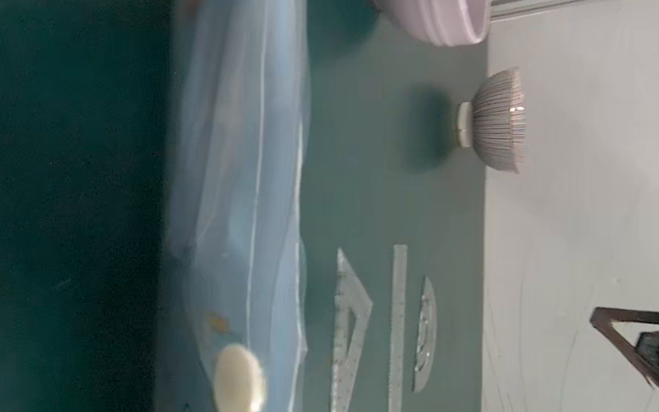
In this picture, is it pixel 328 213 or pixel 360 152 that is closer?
pixel 328 213

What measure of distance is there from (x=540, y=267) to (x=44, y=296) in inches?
29.40

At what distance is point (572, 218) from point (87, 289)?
2.434 feet

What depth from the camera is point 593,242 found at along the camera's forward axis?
2.452ft

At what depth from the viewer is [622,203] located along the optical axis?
29.12 inches

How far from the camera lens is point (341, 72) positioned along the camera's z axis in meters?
0.299

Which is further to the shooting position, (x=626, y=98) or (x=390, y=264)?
(x=626, y=98)

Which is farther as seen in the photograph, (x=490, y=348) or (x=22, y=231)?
(x=490, y=348)

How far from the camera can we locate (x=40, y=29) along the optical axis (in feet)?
0.392

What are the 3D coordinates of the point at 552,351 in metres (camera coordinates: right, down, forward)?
(0.302, 0.190, 0.755)

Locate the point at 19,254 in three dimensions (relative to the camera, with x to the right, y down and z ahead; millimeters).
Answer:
(-82, 12, 116)

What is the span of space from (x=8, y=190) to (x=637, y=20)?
2.757ft

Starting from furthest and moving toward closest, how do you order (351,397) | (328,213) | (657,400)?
(657,400) → (351,397) → (328,213)

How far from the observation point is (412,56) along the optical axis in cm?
43.3

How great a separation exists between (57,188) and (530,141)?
761 mm

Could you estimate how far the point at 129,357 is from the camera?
5.95 inches

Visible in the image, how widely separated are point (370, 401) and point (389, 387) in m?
0.039

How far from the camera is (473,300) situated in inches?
26.87

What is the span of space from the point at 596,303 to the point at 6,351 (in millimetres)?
768

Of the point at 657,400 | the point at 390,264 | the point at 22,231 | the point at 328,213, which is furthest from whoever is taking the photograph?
the point at 657,400

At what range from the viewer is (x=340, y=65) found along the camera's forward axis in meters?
0.299

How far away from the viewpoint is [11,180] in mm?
113

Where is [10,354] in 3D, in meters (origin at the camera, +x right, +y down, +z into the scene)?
(-0.083, 0.037, 0.114)
